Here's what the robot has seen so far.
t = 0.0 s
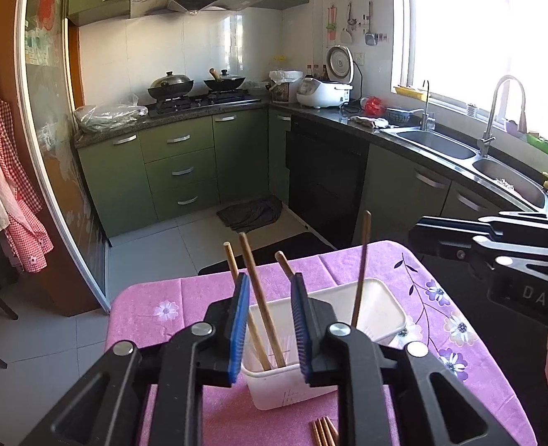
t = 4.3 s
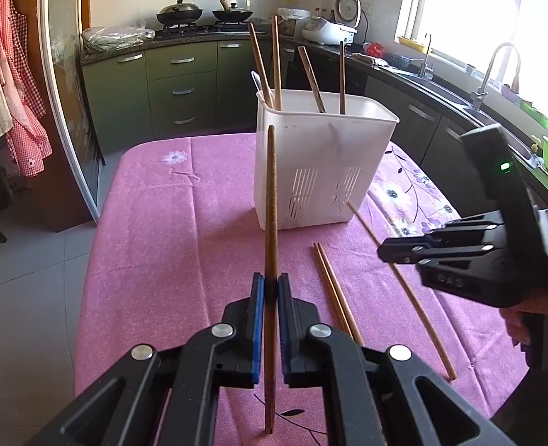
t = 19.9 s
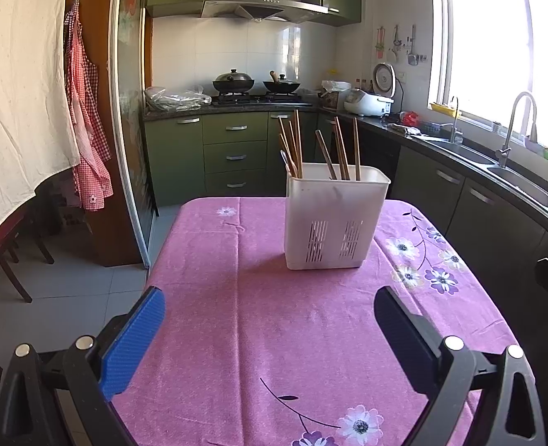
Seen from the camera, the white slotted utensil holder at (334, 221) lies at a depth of 35.5 cm.
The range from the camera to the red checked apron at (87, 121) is 83.2 cm.
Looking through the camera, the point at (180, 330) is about 29.5 cm away.
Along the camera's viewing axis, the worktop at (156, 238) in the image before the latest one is 29.1 cm out.
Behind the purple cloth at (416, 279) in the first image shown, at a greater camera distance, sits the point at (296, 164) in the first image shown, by 107.9 cm.
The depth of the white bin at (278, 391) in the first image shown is 19.4 cm.
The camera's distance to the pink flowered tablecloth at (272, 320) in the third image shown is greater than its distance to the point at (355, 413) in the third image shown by 11.2 cm.
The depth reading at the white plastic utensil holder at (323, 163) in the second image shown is 25.1 cm.
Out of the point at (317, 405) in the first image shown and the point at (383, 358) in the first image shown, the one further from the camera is the point at (317, 405) in the first image shown.
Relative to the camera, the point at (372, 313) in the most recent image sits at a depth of 33.2 cm.
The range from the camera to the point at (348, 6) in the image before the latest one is 115.7 cm.
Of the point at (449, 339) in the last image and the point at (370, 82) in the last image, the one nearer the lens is the point at (449, 339) in the last image.
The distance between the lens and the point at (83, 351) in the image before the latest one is 18.0 cm.
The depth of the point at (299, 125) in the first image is 138.1 cm.
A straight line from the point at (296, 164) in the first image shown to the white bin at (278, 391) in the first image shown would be 140.8 cm long.
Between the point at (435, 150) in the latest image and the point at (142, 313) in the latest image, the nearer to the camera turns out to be the point at (142, 313) in the latest image.
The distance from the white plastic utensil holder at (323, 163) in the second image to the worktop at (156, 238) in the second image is 21.6 cm.
